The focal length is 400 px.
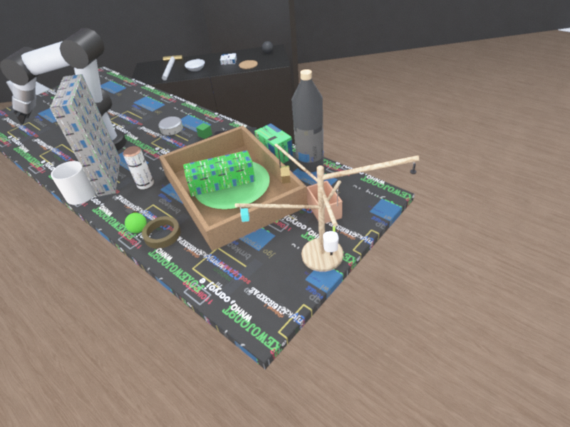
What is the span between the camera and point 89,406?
5.564 feet

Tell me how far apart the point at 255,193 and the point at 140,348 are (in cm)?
114.4

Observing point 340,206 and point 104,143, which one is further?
point 104,143

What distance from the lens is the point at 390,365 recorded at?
1717 millimetres

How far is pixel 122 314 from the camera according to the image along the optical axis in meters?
2.02

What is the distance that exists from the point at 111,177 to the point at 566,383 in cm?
190.3

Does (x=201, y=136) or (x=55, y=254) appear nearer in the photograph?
(x=201, y=136)

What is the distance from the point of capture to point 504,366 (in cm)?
167.4

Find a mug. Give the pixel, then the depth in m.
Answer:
(73, 185), 1.193 m

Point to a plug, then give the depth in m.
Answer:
[330, 242], 0.716 m

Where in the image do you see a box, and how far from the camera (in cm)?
[87,133], 112.2 cm

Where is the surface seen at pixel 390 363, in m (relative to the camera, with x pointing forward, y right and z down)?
(1.724, 0.460, 0.651)

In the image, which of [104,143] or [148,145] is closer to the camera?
[104,143]

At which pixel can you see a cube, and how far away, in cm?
(204, 130), 143.1 cm

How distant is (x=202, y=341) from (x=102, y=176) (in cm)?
98.8

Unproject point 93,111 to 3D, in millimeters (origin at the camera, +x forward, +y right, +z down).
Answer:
(1221, -588, -314)

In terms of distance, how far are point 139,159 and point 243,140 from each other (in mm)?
358

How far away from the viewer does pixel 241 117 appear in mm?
2342

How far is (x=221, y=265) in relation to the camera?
1015 millimetres

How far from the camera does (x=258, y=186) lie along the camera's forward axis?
1.21m

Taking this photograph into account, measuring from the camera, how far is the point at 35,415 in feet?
5.52
